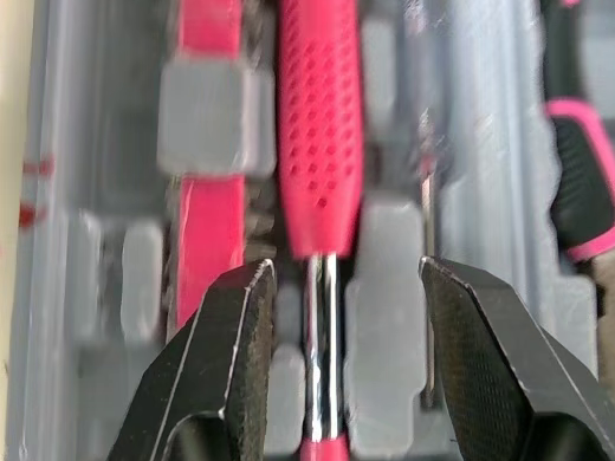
Question: Compare the spot at x=174, y=384 with the hammer at x=321, y=140: which one is closer to the camera? Tell me briefly.
Answer: Pretty sure it's the spot at x=174, y=384.

Question: From where this photo was taken, how far away is the spot at x=5, y=136 (mm)? A rough figure will do. Tell me briefly.
Answer: Approximately 133 millimeters.

Question: Please report the distance between the lens and the spot at x=459, y=180. In mm, please. A rough figure will do. Tell me briefly.
Answer: Somewhere near 122 millimeters.

Question: I want to know how far the spot at x=174, y=384 is from the hammer at x=321, y=140. In mm, please. A rough figure will do. Tell me briefly.
Answer: About 76 millimeters.

Question: The spot at x=325, y=445 — depth (mm)? A rough figure will do. Tell me briefly.
Answer: That's 113 millimeters.

Question: Length of the straight line joining the spot at x=459, y=180 and the spot at x=243, y=116 (mm)? A rough figure will do. Tell me briefly.
Answer: Approximately 59 millimeters.

